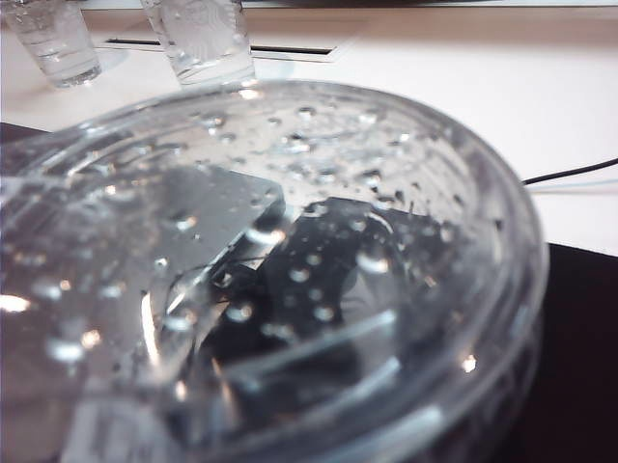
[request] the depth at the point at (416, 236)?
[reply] 23.7 cm.
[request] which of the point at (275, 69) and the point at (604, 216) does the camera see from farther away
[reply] The point at (275, 69).
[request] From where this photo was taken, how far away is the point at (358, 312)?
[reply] 20.4 cm.
